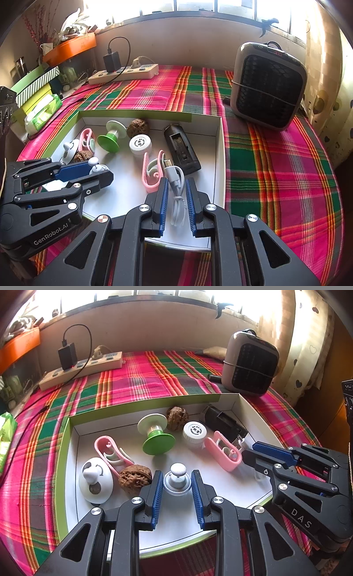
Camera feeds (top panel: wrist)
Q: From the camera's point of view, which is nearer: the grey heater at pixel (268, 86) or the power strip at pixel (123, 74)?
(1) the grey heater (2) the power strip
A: 1
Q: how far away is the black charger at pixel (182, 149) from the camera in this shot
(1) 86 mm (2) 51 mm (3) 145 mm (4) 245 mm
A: 3
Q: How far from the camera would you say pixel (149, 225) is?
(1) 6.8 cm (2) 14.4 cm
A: 1
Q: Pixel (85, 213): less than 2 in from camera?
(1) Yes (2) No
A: 2
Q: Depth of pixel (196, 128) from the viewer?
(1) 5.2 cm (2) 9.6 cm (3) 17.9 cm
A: 3
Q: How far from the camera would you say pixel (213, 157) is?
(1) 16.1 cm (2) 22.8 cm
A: 1
